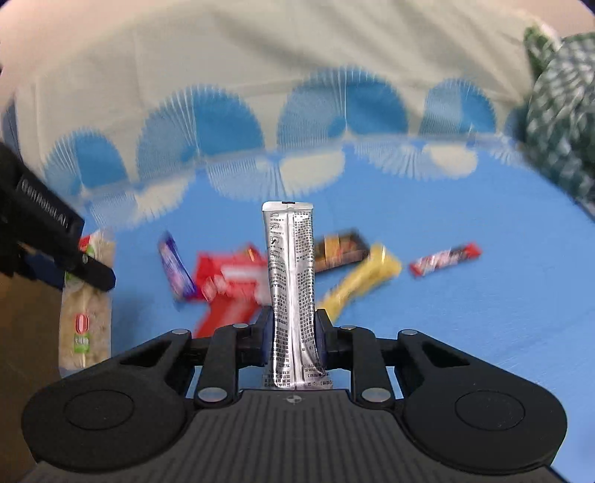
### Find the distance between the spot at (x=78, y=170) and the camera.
Estimated at 47.2 cm.

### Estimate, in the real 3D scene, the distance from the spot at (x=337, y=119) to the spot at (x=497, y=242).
37.3 cm

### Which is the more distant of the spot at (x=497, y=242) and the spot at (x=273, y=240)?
Farther: the spot at (x=497, y=242)

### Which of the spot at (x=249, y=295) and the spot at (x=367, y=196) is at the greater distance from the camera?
Looks like the spot at (x=367, y=196).

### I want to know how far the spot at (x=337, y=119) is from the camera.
Roughly 50.7 cm from the viewpoint.

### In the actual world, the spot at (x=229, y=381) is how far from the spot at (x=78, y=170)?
I get 66.4 cm.

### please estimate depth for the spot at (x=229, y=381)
I'd estimate 6.2 cm.

